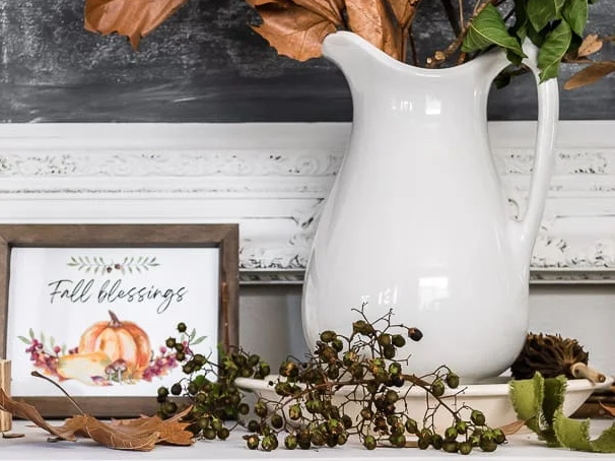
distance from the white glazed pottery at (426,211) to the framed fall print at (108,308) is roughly 1 ft
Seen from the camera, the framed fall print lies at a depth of 4 ft.
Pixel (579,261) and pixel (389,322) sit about 1 ft from each other.
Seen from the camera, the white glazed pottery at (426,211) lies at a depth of 4 ft.
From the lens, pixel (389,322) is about 4 ft away.
